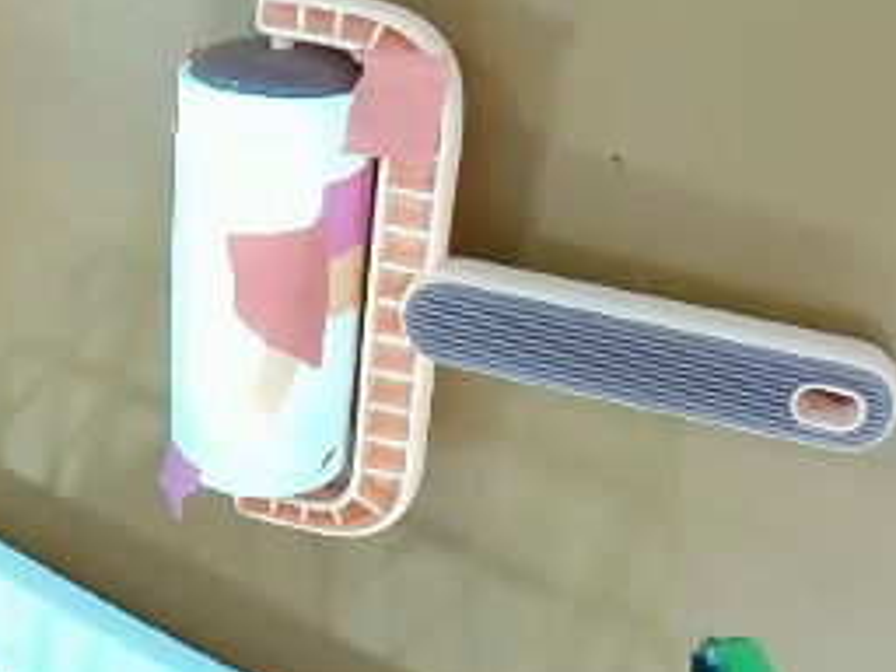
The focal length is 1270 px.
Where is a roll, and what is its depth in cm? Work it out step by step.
Position in the image: (271, 187)
Opposite edges: (171, 265), (360, 271)
Apparent size = sqrt((360 - 171)**2 + (271 - 265)**2) = 189 px
Physical size ~ 4.3 cm
Distance from the camera = focal length * physical size / apparent size = 1270 * 4.3 / 189 = 28.9 cm
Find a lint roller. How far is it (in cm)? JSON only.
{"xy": [323, 306], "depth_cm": 28.4}
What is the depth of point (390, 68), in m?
0.269
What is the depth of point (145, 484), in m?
0.397
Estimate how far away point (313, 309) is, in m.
0.283
